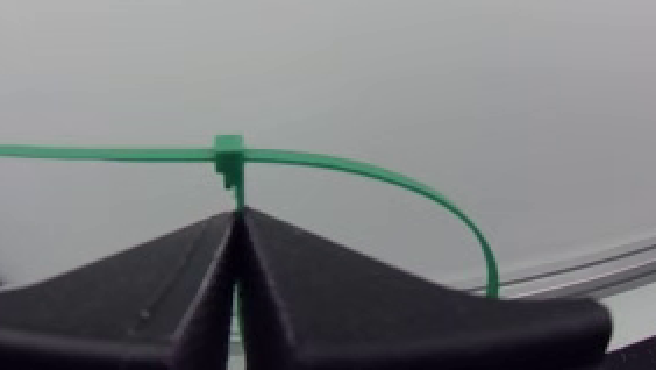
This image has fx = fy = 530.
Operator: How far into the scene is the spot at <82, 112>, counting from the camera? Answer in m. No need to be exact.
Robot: 0.40 m
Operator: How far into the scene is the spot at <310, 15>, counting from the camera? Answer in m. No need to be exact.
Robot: 0.38 m
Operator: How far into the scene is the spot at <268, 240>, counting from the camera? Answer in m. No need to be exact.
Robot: 0.08 m
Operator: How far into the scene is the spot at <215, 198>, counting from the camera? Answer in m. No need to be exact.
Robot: 0.46 m
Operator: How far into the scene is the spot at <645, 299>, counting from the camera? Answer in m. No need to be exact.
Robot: 0.54 m
